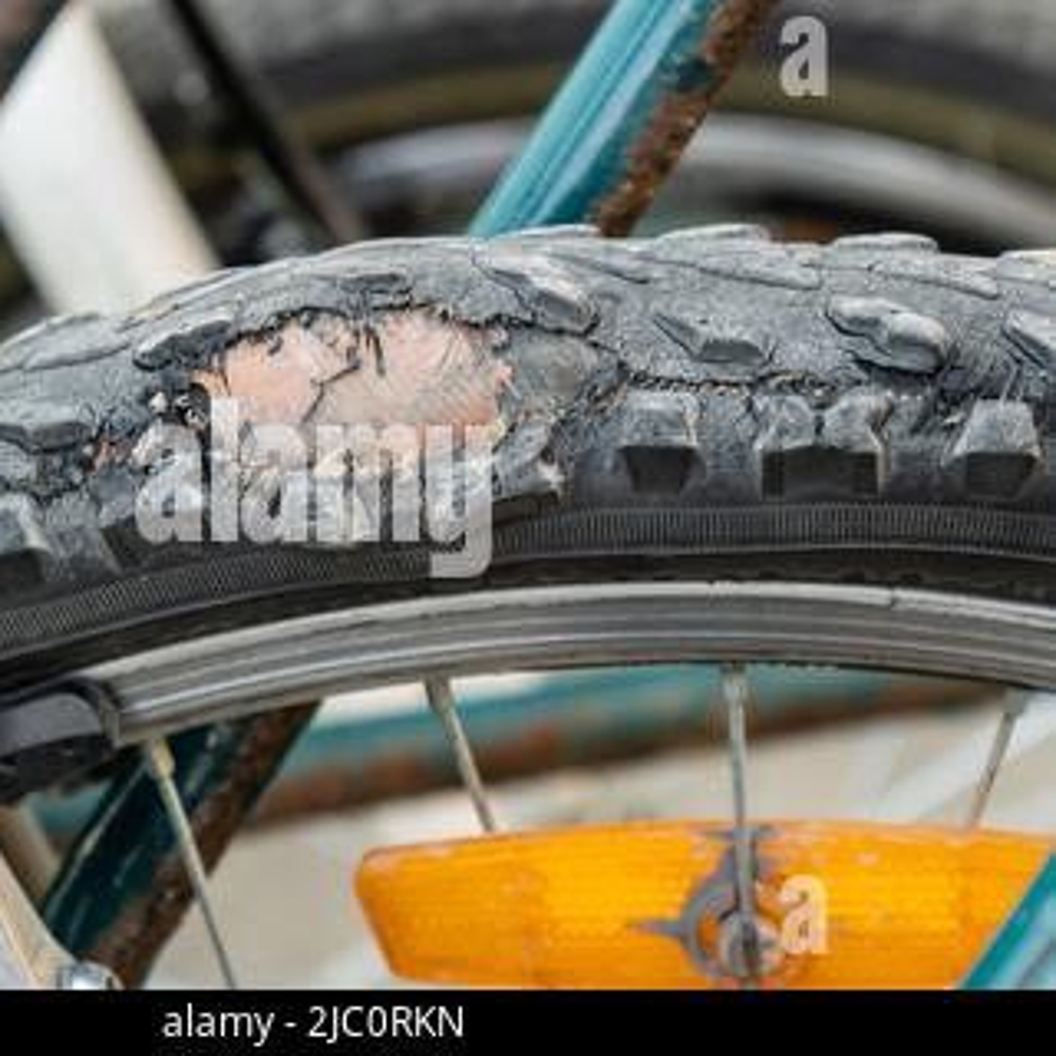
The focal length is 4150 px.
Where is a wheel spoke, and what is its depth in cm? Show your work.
Location: (740, 823)
Edges: (734, 664), (750, 985)
Size in pixels = √((750 - 734)² + (985 - 664)²) = 321 px
Real size ≈ 4.2 cm
Distance = focal length · real size / size in pixels = 4150 · 4.2 / 321 = 54.3 cm
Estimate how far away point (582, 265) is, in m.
0.522
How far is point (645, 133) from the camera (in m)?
0.634
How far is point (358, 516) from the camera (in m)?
0.517
